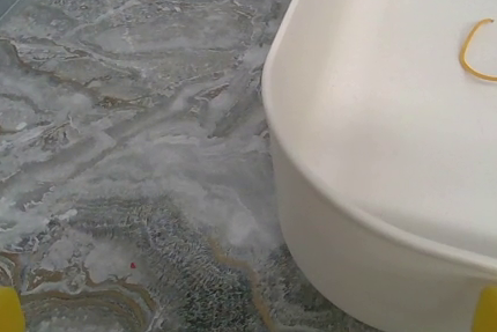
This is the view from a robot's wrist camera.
To center the gripper on the white tray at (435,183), go left or right?
Right.
How far ahead of the fingertips is the white tray, measured along the gripper's pointing direction? Roughly is fine. Say it as you would aloud.
Nine centimetres.
